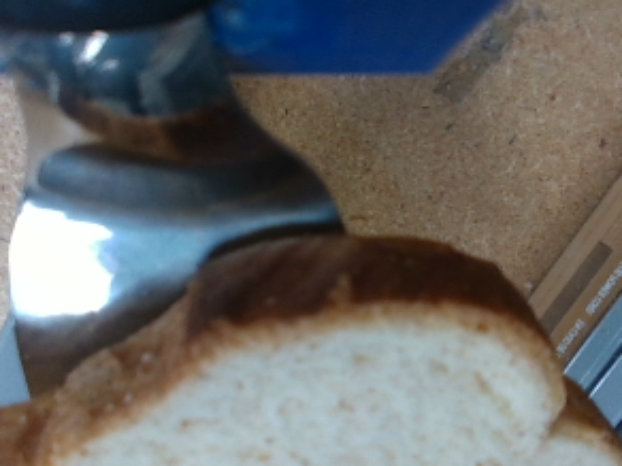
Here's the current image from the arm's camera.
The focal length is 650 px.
**Question:** Compute the depth of the spot at pixel (471, 145) in camera coordinates. [inches]
**Answer:** ~9.5 inches

**Question:** How far off is the spot at pixel (582, 52) from whoever took this picture in inches?
**Answer:** ~9.1 inches

**Question:** Which of these two is further from the camera: the spot at pixel (516, 269), the spot at pixel (591, 335)?
**Answer:** The spot at pixel (516, 269)

**Question:** Quick one: depth of the spot at pixel (548, 271) in inches?
**Answer:** ~10.2 inches

**Question:** depth from camera for the spot at pixel (620, 45)
[inches]
**Answer:** ~9.2 inches

